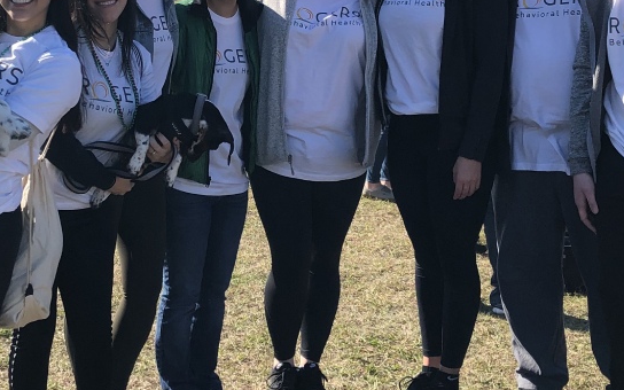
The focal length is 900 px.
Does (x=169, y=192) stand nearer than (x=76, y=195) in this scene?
No

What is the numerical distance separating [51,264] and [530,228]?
2.11 meters

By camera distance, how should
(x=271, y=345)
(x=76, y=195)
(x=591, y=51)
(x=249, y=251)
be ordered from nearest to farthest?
(x=76, y=195), (x=591, y=51), (x=271, y=345), (x=249, y=251)

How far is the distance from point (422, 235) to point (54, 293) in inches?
64.4

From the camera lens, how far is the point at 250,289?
18.2ft

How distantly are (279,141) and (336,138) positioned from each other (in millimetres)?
245

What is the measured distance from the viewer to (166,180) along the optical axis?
342cm

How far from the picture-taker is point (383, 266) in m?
6.14

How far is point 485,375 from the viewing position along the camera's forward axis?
179 inches

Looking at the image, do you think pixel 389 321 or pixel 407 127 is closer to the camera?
pixel 407 127

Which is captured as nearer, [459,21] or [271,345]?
[459,21]

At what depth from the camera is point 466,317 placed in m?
3.99

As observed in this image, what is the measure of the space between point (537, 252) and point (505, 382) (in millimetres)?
782

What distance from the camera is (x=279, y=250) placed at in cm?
390

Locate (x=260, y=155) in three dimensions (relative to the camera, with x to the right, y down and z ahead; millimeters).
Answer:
(-218, -168, 3835)

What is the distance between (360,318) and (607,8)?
2320mm

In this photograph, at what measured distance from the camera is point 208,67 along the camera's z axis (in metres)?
3.66

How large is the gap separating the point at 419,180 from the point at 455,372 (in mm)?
856

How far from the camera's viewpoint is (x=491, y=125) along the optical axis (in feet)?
12.3

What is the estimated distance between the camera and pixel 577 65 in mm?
3669

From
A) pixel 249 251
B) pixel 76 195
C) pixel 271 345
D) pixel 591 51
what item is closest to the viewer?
pixel 76 195

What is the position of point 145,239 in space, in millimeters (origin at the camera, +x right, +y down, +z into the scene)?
(-643, 172, 3448)

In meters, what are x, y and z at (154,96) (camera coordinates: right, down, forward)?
(-0.59, -0.37, 3.34)
